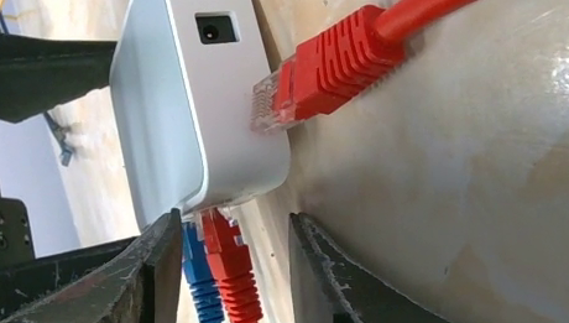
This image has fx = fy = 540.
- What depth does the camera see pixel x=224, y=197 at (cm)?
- Estimated at 13.5 centimeters.
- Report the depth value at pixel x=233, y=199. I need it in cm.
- 14.0 centimeters from the camera.
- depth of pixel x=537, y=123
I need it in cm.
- Around 8.0 centimeters.
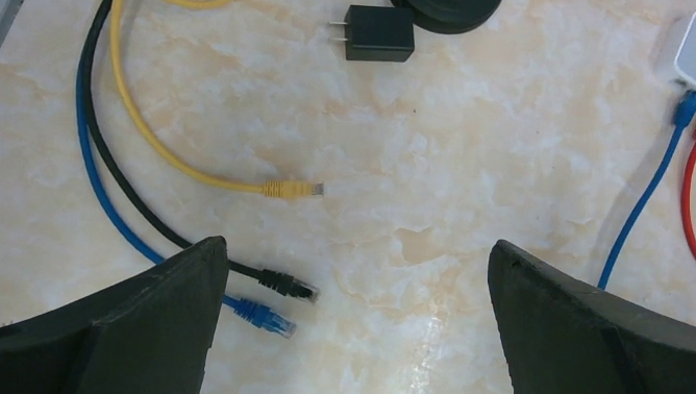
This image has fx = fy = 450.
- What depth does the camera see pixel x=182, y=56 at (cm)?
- Estimated at 32.8 centimeters.
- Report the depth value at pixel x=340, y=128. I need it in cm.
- 34.6 centimeters from the camera.
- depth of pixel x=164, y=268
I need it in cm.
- Around 11.4 centimeters.
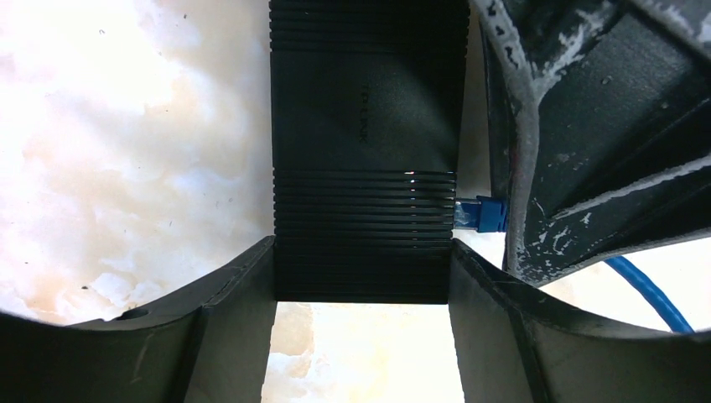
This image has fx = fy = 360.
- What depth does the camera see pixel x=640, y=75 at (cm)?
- Estimated at 6.9 centimeters.
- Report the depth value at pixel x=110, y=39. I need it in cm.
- 13.9 centimeters from the camera.
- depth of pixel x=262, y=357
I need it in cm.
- Around 11.9 centimeters.
